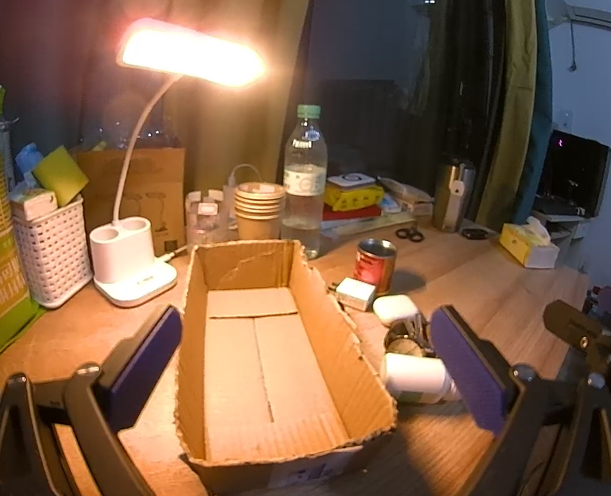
**Question:** Measure the surface at (500, 101) to the lit desk lamp @ (134, 270), straight line.
**Answer:** 137.9 cm

**Question:** Depth to the surface at (101, 425), please.
**Answer:** 4.7 cm

**Question:** Depth check: is the surface at (359, 224) in front of the lit desk lamp @ (134, 270) from the camera's point of view? Answer yes or no.
**Answer:** No

**Question:** Estimate depth: the surface at (340, 143).
**Answer:** 80.2 cm

**Question:** distance the cardboard box @ (266, 348) and the surface at (286, 81)
**Answer:** 47.2 cm

**Question:** distance from camera to the surface at (286, 81)?
**Answer:** 50.6 cm

**Question:** Say whether the cardboard box @ (266, 348) is located less than 70 cm from the camera that shot this. Answer yes or no.
**Answer:** Yes

